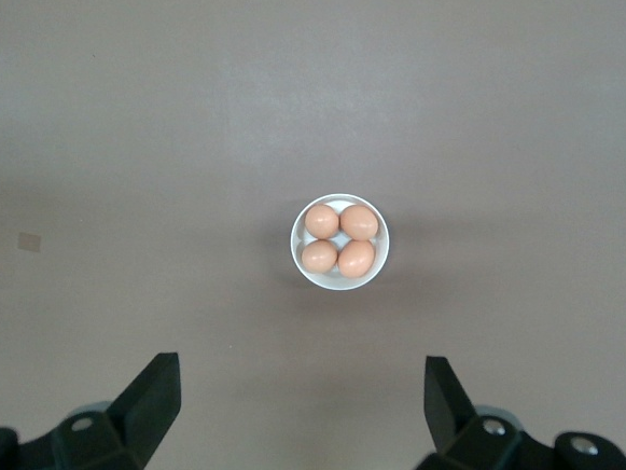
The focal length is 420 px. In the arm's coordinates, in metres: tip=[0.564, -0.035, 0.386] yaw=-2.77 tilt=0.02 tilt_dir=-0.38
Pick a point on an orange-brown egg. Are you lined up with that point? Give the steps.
Orange-brown egg: at (320, 254)
Going straight down, the gripper lands at: (325, 232)
Gap right in the picture ~ -0.006 m
Gap up in the picture ~ -0.028 m
Picture right, in the arm's axes = (cos(yaw), sin(yaw)) = (cos(-2.77), sin(-2.77)) = (-0.932, -0.363)
Picture up, in the arm's axes = (-sin(yaw), cos(yaw)) = (0.363, -0.932)
Move = gap right * picture right + gap up * picture up = -0.006 * (-0.932, -0.363) + (-0.028) * (0.363, -0.932) = (-0.005, 0.028) m
New position = tip + move = (0.564, -0.035) + (-0.005, 0.028) = (0.559, -0.007) m
Distance to move = sqrt((-0.005)**2 + 0.028**2) = 0.028 m
Lined up (within 0.02 m)? 0.028 >= 0.02, so no
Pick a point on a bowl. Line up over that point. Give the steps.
Bowl: at (332, 280)
Going straight down, the gripper lands at: (325, 232)
Gap right in the picture ~ 0.007 m
Gap up in the picture ~ -0.062 m
Picture right, in the arm's axes = (cos(yaw), sin(yaw)) = (cos(-2.77), sin(-2.77)) = (-0.932, -0.363)
Picture up, in the arm's axes = (-sin(yaw), cos(yaw)) = (0.363, -0.932)
Move = gap right * picture right + gap up * picture up = 0.007 * (-0.932, -0.363) + (-0.062) * (0.363, -0.932) = (-0.029, 0.055) m
New position = tip + move = (0.564, -0.035) + (-0.029, 0.055) = (0.535, 0.020) m
Distance to move = sqrt((-0.029)**2 + 0.055**2) = 0.062 m
Already lined up (within 0.02 m)? 0.062 >= 0.02, so no
